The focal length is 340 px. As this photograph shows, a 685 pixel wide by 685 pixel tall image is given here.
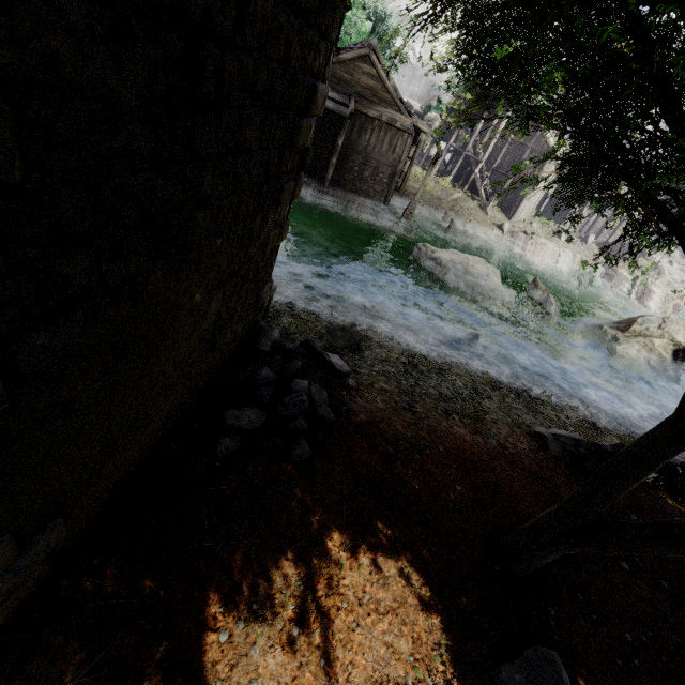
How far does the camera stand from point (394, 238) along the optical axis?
2503cm

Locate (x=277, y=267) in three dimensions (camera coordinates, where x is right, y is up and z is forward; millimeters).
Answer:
(-2886, 3363, 15266)

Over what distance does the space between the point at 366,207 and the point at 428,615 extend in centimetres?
2469

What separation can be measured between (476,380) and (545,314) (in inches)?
526

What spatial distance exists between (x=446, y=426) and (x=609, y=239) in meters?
42.1

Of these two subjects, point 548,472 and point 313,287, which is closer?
point 548,472

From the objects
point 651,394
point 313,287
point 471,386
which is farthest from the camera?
point 651,394

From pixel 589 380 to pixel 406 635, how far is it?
17.3m

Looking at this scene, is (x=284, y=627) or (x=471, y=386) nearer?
(x=284, y=627)

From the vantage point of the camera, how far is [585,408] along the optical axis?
492 inches

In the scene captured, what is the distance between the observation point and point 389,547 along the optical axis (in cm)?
499

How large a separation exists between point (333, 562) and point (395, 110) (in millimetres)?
27707

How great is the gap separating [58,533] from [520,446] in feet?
28.6

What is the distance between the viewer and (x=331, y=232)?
21.9m

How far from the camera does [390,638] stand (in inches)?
163

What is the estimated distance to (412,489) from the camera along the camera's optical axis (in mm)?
5863

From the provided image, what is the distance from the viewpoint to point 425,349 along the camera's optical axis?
41.1 feet

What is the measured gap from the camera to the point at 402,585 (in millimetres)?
4648

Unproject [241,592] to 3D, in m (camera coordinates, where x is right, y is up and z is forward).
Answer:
(-1.19, -2.94, 4.03)

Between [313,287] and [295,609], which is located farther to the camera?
[313,287]

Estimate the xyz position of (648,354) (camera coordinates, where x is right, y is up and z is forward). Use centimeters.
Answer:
(1722, -69, 1930)

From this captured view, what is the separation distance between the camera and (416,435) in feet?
23.8

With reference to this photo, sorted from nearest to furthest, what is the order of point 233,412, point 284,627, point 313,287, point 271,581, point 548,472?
point 284,627 → point 271,581 → point 233,412 → point 548,472 → point 313,287
